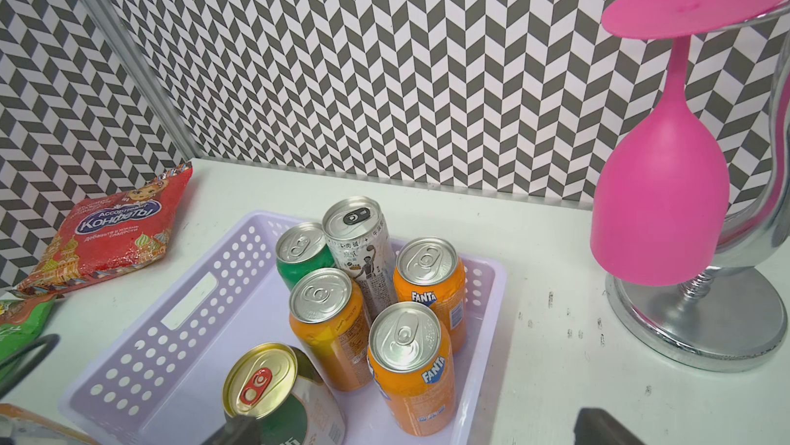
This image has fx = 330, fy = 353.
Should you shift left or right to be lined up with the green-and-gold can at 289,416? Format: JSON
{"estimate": "left"}

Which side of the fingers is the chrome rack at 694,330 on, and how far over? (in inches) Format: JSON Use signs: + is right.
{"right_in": 10.9}

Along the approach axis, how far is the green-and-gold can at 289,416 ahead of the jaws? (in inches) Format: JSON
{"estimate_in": 3.5}

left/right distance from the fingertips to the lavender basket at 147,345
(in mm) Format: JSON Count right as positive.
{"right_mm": -266}

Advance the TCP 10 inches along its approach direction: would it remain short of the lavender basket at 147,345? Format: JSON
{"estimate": false}

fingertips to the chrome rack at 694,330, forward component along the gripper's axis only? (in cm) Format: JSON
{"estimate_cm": 17.9}

